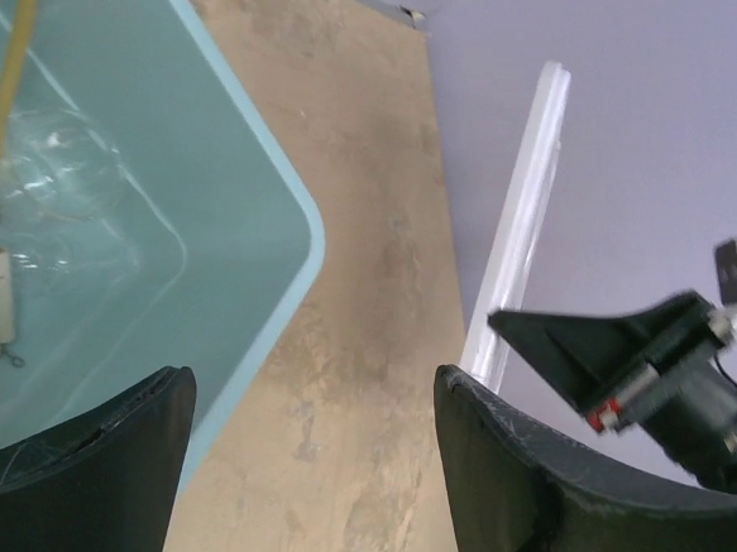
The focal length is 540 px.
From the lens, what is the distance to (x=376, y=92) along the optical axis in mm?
639

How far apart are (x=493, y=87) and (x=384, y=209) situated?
0.811 feet

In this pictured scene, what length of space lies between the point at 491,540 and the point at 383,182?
559 millimetres

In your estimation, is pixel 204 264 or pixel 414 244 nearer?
pixel 204 264

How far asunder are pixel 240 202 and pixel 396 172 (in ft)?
1.25

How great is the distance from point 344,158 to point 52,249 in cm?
32.3

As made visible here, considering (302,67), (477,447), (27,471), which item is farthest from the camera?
(302,67)

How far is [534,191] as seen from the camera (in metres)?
0.38

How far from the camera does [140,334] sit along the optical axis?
0.31m

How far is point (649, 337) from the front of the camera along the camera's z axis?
336 millimetres

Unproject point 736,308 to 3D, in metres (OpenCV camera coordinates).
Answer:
(0.219, 0.020, 0.333)

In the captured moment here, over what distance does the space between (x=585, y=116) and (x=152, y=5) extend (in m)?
0.57

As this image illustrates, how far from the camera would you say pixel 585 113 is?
0.67m

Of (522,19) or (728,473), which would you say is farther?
(522,19)

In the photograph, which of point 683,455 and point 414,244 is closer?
point 683,455

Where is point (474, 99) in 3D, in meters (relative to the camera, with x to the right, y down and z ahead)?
(0.143, -0.239, 0.747)

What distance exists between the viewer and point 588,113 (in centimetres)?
66.7

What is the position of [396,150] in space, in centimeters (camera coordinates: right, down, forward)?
(3.3, -15.1, 66.4)

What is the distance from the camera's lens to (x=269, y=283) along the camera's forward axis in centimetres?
29.1

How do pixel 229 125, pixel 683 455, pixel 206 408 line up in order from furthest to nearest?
pixel 683 455
pixel 229 125
pixel 206 408

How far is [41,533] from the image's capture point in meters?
0.07

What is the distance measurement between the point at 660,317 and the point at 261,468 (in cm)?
31.5

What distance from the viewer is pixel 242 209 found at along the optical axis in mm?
306
